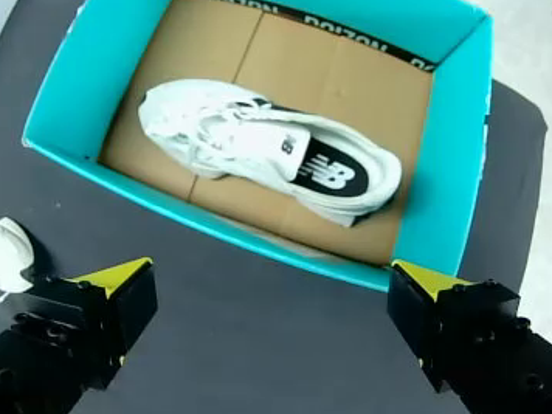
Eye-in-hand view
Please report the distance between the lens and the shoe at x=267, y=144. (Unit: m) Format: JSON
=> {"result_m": 0.293}
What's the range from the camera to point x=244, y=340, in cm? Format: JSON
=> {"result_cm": 39.1}
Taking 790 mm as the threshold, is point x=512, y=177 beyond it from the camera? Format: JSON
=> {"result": false}
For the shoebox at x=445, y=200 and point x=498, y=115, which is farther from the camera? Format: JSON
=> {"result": "point x=498, y=115"}
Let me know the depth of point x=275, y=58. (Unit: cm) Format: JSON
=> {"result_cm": 38.9}
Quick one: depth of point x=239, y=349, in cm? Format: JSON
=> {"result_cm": 39.1}
